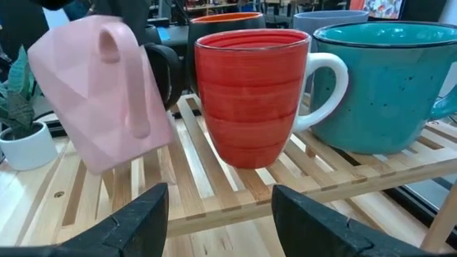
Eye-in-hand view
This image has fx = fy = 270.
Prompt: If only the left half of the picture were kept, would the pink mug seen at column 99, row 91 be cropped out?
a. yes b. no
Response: b

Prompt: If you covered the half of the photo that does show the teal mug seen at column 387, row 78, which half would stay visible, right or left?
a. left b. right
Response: a

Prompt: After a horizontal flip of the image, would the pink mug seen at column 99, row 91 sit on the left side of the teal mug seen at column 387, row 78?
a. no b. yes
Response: a

